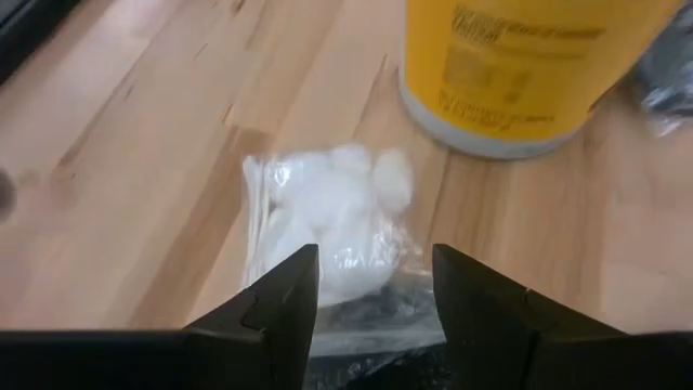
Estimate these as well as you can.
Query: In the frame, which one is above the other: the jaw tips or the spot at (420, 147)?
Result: The spot at (420, 147) appears above the jaw tips in the frame.
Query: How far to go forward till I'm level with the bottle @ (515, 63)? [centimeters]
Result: About 4.0 cm.
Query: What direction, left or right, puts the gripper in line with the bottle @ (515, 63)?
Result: Right, no doubt.
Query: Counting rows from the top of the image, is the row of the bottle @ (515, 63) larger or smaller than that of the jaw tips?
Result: The row number is smaller for the bottle @ (515, 63).
